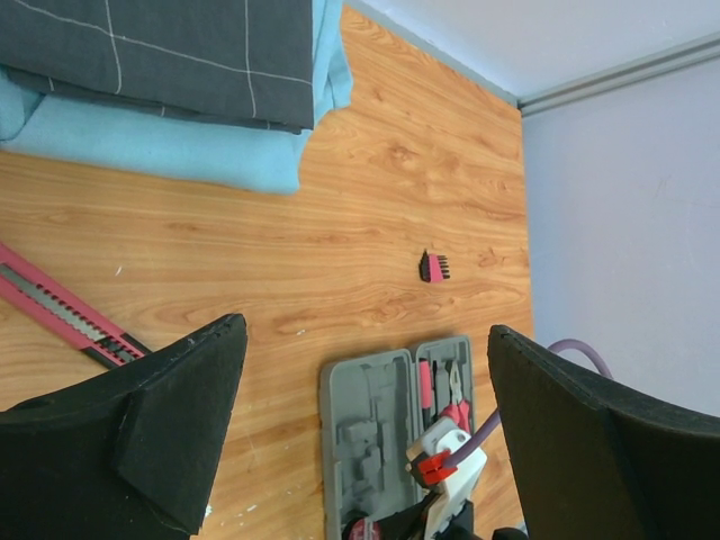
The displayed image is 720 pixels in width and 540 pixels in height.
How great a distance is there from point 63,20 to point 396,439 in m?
0.455

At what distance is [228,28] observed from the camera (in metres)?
0.317

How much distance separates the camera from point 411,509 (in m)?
0.347

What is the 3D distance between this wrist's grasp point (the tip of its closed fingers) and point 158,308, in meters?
0.226

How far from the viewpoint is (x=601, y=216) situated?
0.767m

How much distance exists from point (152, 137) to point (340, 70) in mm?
212

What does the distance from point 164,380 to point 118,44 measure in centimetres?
25.3

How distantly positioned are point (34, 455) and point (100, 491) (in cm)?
1.9

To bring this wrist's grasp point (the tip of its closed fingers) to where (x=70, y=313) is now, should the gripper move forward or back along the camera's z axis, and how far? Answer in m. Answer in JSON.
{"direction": "forward", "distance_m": 0.120}

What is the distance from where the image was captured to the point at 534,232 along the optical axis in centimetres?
84.6

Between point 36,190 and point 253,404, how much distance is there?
220 mm

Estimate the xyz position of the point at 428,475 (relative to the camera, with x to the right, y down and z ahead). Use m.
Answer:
(0.042, 0.139, 0.303)

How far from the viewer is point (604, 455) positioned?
74 millimetres

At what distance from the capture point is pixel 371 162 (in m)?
0.497

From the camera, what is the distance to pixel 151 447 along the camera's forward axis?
0.286 ft

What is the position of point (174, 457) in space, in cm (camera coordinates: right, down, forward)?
(-4.3, 4.1, 9.8)

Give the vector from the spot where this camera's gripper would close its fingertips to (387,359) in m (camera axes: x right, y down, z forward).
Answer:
(0.023, 0.073, 0.322)

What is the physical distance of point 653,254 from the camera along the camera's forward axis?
28.18 inches

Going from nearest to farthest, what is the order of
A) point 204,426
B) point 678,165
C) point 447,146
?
point 204,426
point 447,146
point 678,165

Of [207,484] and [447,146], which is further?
[447,146]

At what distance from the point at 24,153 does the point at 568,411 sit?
30.1cm

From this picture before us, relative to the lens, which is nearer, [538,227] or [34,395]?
[34,395]

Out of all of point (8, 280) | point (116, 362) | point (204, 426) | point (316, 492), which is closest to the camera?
point (204, 426)

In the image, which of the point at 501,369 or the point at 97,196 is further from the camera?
the point at 97,196

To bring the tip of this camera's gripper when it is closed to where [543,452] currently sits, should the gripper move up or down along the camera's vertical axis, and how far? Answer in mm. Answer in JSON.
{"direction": "down", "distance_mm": 22}

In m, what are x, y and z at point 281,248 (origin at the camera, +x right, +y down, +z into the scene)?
(-0.077, -0.024, 0.400)

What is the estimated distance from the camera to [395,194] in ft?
1.722
